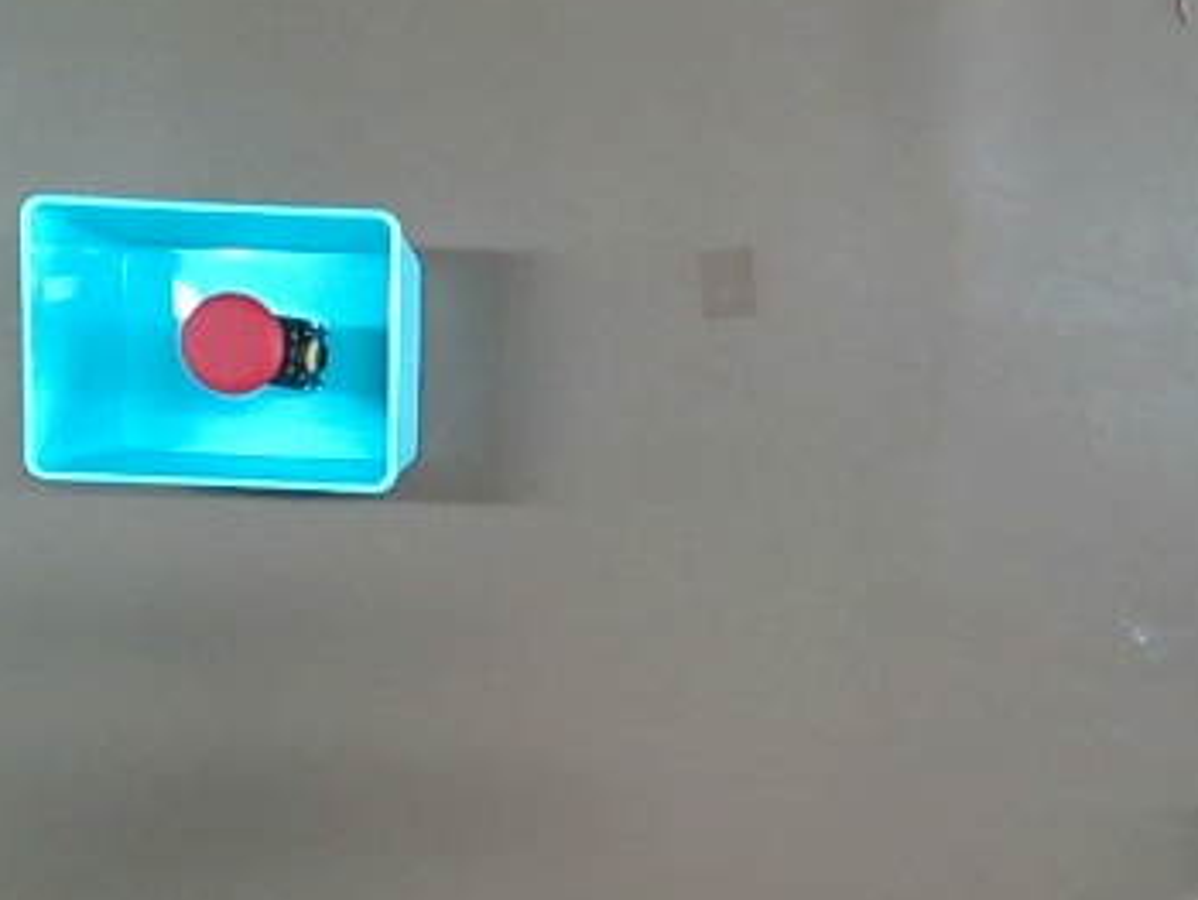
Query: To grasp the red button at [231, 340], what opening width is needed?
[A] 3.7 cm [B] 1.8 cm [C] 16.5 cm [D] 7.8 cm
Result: A
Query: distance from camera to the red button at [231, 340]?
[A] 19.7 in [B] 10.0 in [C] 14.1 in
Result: A
